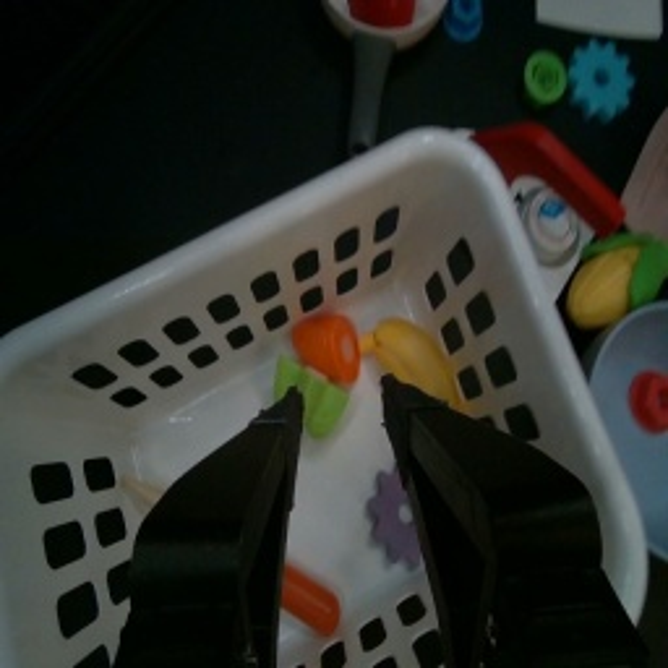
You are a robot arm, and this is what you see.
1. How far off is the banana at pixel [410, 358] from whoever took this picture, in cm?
Around 27.7 centimetres.
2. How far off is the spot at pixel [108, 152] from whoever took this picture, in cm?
Around 33.1 centimetres.
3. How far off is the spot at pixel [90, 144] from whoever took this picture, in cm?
Around 33.3 centimetres.
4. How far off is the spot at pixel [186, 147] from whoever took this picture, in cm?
Around 33.1 centimetres.
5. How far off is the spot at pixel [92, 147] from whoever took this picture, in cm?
Around 33.2 centimetres.
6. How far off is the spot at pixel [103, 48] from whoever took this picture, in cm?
Around 34.2 centimetres.
